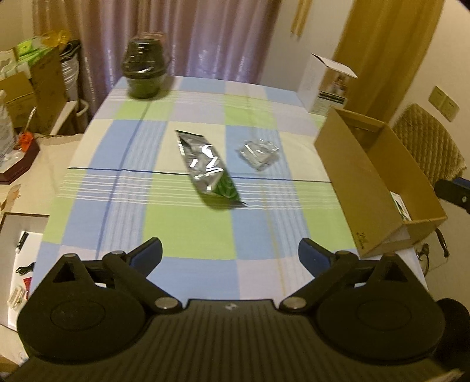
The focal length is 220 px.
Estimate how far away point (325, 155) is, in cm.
51.8
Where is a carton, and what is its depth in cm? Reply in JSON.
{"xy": [367, 163], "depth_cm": 35.7}
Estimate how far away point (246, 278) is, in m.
0.315
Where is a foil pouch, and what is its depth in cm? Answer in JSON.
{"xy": [209, 175], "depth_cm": 37.7}
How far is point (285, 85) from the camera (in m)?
1.118
